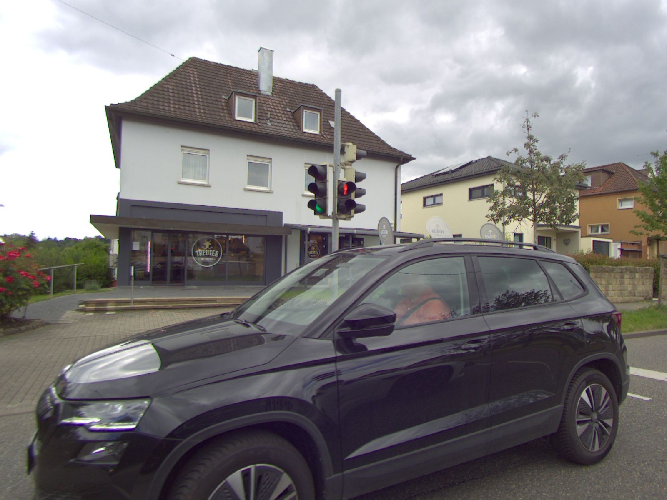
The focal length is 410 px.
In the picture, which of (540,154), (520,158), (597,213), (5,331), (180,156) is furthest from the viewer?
(597,213)

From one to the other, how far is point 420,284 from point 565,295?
3.77 ft

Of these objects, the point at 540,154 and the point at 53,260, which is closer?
the point at 540,154

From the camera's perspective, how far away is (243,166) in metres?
17.6

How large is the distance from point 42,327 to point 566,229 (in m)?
28.0

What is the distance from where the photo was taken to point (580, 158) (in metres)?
8.85

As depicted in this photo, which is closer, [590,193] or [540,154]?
[540,154]

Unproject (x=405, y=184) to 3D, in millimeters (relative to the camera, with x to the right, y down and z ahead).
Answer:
(5492, -4754, 30988)

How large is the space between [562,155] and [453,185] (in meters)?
17.6

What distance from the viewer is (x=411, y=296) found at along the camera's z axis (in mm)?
2944

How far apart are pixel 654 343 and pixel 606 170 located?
32.6 metres

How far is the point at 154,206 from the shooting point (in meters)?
16.1

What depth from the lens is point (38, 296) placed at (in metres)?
11.5

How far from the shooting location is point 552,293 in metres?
3.10

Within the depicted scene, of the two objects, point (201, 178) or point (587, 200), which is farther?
point (587, 200)

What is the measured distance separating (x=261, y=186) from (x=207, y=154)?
101 inches

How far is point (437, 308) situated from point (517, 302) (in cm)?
55

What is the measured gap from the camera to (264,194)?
18.0 metres

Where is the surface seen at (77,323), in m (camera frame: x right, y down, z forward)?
(-5.53, 1.52, 8.96)

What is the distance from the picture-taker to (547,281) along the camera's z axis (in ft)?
10.2

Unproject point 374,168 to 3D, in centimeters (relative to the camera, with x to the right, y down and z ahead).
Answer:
(207, -390, 2052)

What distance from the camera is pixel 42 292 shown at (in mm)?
11868

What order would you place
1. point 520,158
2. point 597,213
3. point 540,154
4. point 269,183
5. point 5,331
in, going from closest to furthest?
1. point 5,331
2. point 540,154
3. point 520,158
4. point 269,183
5. point 597,213
